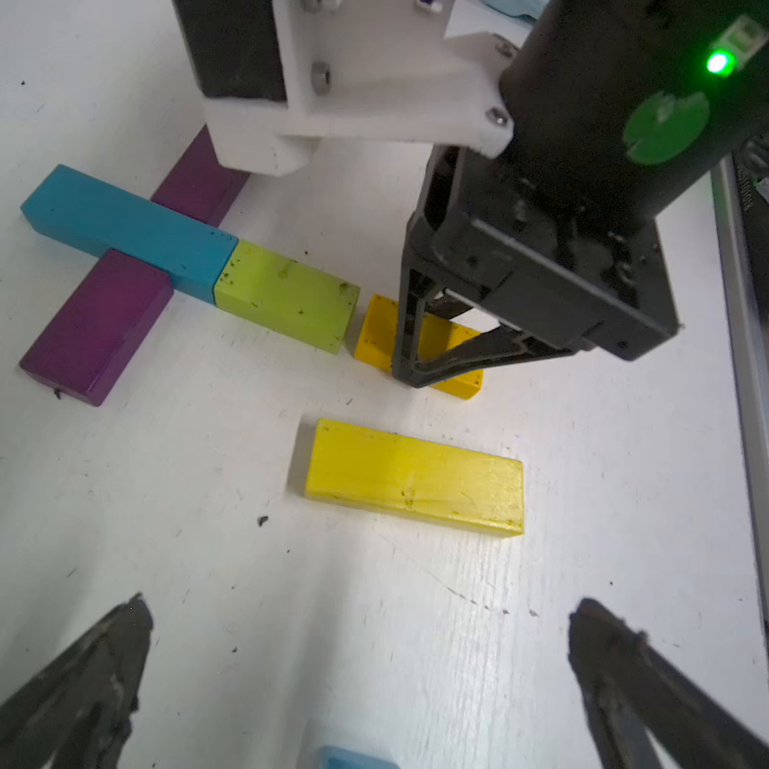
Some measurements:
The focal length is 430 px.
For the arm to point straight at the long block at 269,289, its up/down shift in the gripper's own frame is 1.3 inches up.
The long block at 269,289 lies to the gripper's left.
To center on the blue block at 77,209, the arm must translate left.
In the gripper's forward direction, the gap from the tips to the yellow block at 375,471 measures 3.0 inches.
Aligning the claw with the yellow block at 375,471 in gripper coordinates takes 0.3 inches to the right and 0.8 inches down.
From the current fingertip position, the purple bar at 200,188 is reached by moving 3.1 inches to the left, 2.8 inches up and 6.6 inches forward.
